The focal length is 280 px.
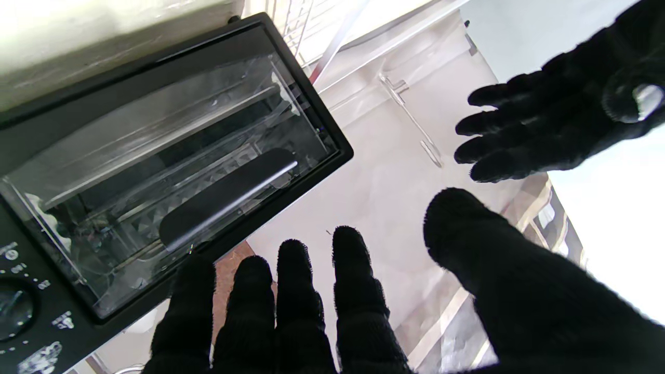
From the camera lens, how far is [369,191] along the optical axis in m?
0.664

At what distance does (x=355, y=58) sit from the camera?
27.45 inches

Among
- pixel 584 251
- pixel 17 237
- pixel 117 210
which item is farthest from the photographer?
pixel 584 251

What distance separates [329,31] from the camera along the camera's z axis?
0.452 m

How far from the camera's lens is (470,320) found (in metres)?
0.680

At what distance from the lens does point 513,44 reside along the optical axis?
84.2 cm

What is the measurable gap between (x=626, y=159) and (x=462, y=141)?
18.20 inches

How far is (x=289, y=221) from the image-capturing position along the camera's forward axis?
1.930ft

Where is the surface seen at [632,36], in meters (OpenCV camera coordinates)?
(0.198, -0.095, 0.175)

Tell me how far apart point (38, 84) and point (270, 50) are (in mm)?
189

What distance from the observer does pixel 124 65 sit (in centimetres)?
22.6

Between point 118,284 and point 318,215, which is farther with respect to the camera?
point 318,215

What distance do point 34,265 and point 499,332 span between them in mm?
261

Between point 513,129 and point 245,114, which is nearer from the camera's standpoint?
point 513,129

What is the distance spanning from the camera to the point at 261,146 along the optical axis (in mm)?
276

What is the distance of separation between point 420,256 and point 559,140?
52.8 cm

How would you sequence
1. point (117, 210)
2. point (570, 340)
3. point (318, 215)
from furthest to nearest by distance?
point (318, 215)
point (117, 210)
point (570, 340)

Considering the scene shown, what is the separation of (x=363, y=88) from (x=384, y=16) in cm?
16.3

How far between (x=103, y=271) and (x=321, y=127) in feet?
0.727

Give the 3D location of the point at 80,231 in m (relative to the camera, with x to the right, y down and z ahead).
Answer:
(-0.179, 0.034, 0.209)

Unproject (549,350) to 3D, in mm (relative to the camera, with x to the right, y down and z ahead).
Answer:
(42, 30, 52)

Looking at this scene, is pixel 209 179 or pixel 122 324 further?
pixel 209 179

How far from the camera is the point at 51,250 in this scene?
194mm
